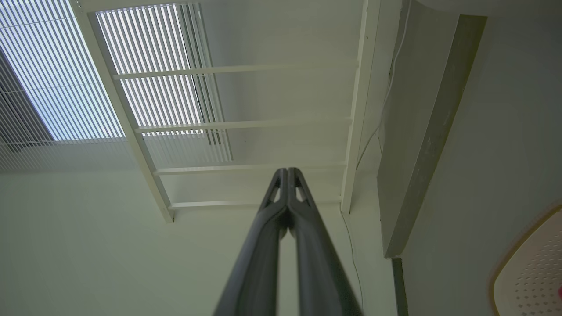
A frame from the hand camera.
The front-to-back separation from the spot at pixel (84,28) back to the spot at pixel (208,240) is 38.8 cm.
From where the picture was taken, the spot at pixel (276,34) is about 73.5 cm away.
In this image, the depth of the spot at pixel (440,192) is roughly 68.3 cm.
Along the camera's viewing axis, the spot at pixel (289,278) is 94.0 cm out.
The photo places the spot at pixel (85,285) at a depth of 96.2 cm.
The spot at pixel (397,246) lies at roughly 91.2 cm from the camera.
